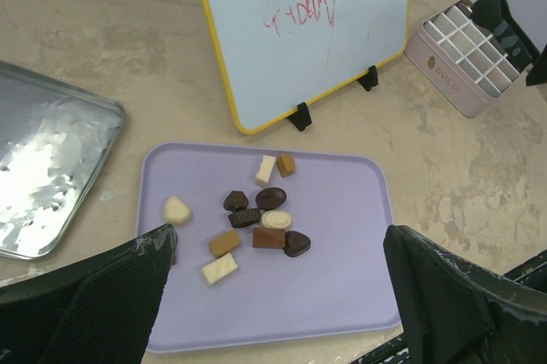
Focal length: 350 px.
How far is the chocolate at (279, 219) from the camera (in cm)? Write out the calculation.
Real size ≈ 3.4 cm
Edge pixels: (261, 219), (291, 219)
Size in the image = 291 - 261 = 30 px
Depth = focal length · real size / size in the image = 350 · 3.4 / 30 = 39.7 cm
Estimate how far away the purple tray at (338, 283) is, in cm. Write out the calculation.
Real size ≈ 22.1 cm
Edge pixels: (257, 148), (275, 341)
Size in the image = √((275 - 257)² + (341 - 148)²) = 194 px
Depth = focal length · real size / size in the image = 350 · 22.1 / 194 = 39.9 cm
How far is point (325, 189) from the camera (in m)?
0.45
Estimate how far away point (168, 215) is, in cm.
36.1
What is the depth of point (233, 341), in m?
0.34
